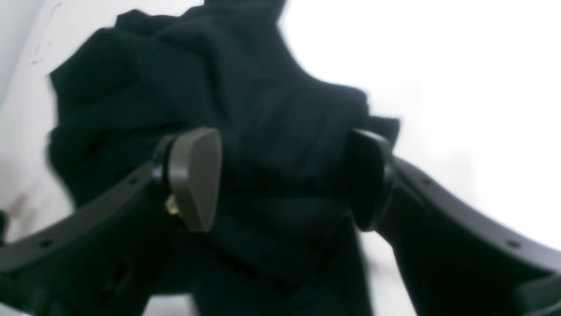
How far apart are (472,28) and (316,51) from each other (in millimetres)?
108

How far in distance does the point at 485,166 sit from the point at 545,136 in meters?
0.032

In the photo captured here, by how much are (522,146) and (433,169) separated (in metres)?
0.046

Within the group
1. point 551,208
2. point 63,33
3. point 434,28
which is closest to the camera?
point 551,208

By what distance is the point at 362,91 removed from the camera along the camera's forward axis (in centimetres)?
17.5

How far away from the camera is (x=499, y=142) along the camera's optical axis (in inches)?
5.41

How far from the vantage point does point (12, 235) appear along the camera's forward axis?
37.5 cm

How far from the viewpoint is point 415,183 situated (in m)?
0.071

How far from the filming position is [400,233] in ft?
0.248

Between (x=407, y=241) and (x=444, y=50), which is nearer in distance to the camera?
(x=407, y=241)

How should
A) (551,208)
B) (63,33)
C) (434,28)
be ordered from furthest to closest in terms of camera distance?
(63,33)
(434,28)
(551,208)

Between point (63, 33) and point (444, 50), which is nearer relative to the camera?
point (444, 50)

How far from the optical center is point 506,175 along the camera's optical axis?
0.132 meters

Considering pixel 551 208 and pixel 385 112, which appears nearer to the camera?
pixel 551 208

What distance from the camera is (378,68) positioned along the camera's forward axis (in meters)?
0.178

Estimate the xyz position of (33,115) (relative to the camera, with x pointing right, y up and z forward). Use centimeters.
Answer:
(-45.6, 7.9, 43.6)

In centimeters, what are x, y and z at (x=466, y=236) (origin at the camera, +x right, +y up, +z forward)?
(4.1, -1.7, 5.3)

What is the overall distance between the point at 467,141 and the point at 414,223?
0.360 ft

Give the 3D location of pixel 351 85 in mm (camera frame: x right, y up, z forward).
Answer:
(53, 54, 178)

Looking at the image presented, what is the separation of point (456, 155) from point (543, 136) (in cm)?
4.2

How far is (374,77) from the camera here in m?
0.178

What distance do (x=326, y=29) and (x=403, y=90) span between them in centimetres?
8.7

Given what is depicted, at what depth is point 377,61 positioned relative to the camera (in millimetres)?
180
